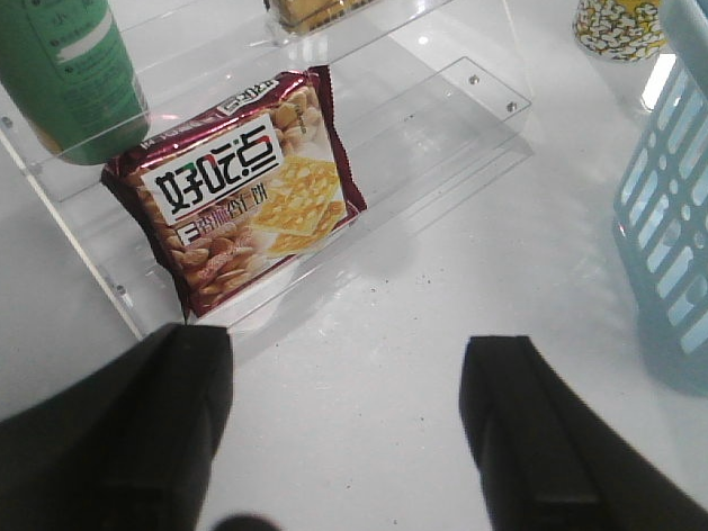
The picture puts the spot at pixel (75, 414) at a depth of 7.9 centimeters.
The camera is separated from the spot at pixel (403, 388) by 36.0 centimeters.
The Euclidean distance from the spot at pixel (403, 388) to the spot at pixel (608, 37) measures 38.6 centimeters.
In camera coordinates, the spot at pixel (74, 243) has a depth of 30.2 centimeters.
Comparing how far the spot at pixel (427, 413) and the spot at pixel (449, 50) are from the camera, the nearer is the spot at pixel (427, 413).
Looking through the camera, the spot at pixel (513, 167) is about 45.7 centimeters away.
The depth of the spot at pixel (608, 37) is 50.8 centimeters.
